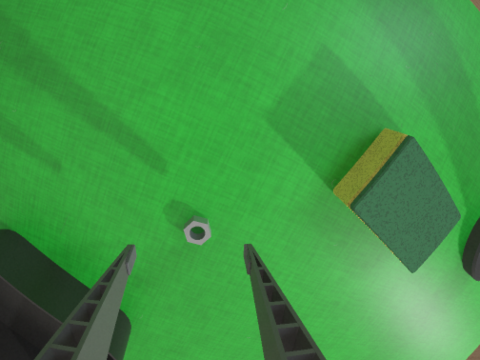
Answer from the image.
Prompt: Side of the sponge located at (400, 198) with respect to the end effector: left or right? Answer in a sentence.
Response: To reach the sponge located at (400, 198), the hand has to go right.

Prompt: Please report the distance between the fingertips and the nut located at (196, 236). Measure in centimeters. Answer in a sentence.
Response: From the end effector fingertips to the nut located at (196, 236) it is 2.7 cm.

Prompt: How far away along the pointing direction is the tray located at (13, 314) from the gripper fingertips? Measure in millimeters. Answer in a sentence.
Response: Along the gripper's pointing direction, the tray located at (13, 314) lies ahead of the fingertips by 27 mm.

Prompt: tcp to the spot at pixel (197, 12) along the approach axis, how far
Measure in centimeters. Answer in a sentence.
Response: For the fingertips to be even with the spot at pixel (197, 12), the arm must advance 3.3 cm.

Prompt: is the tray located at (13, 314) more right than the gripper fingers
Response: No

